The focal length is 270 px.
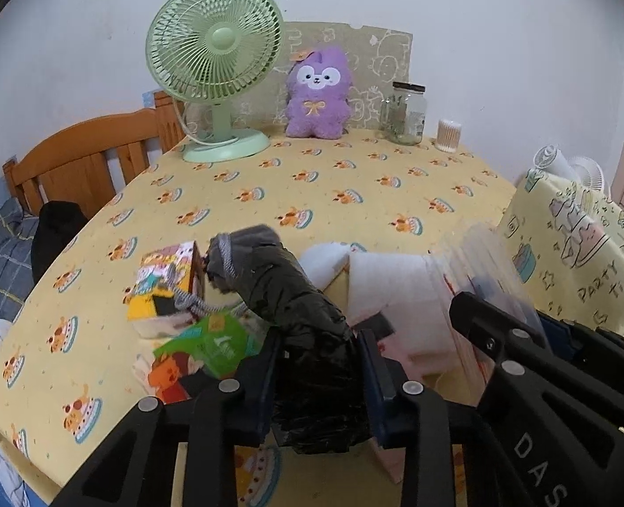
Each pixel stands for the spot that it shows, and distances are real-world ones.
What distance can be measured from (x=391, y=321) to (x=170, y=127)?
2.268ft

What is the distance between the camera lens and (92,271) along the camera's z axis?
0.697 ft

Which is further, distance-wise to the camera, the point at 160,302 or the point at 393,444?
the point at 160,302

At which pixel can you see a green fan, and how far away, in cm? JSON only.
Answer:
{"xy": [215, 66], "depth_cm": 31.1}

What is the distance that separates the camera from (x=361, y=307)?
0.549ft

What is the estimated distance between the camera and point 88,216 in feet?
2.326

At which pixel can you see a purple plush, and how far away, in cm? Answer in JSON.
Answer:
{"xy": [317, 95], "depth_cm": 49.4}

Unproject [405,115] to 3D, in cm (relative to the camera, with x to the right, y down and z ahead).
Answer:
(19.7, -29.8, 50.6)

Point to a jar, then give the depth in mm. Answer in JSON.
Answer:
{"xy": [405, 113], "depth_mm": 503}

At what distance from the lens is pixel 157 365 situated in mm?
120

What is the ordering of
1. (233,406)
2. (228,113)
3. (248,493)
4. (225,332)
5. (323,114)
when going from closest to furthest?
(233,406), (248,493), (225,332), (228,113), (323,114)

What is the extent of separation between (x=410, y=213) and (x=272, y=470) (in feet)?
0.922

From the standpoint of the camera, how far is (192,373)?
0.119 m

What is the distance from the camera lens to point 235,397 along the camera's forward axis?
6.8 cm

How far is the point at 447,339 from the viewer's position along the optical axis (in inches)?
5.50

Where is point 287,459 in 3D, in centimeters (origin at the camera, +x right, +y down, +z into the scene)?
(-1.3, 10.2, 10.7)

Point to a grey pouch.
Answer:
[244,247]

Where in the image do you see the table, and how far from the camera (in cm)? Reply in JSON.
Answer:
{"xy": [359, 186], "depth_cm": 35.1}

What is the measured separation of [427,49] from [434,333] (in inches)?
27.20

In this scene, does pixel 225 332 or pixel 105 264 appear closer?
pixel 225 332

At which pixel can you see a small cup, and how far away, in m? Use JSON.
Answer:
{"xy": [448, 135], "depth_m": 0.521}

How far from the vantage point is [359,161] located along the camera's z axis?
16.95 inches

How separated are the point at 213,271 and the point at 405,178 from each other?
318 millimetres
